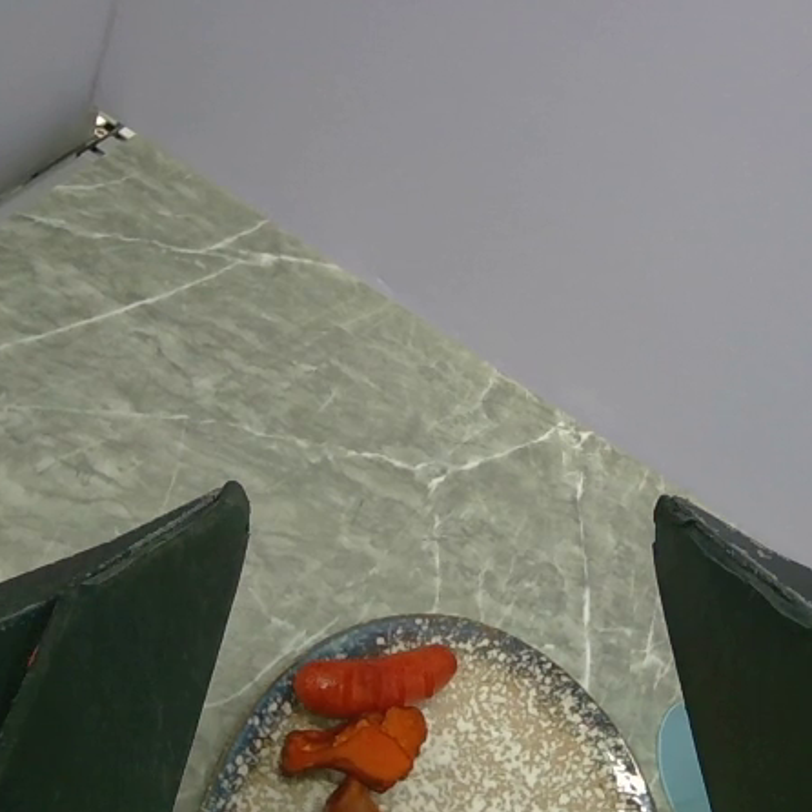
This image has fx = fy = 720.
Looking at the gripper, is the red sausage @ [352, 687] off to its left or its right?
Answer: Going by the photo, left.
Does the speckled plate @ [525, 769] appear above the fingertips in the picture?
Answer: No.
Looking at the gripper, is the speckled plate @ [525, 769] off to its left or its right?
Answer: Going by the photo, right.
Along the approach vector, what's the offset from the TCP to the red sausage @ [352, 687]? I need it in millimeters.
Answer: Approximately 41 millimeters.
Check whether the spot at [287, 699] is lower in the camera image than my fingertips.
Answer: Yes.
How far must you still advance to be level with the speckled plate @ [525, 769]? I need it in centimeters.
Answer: Estimated 2.6 centimeters.
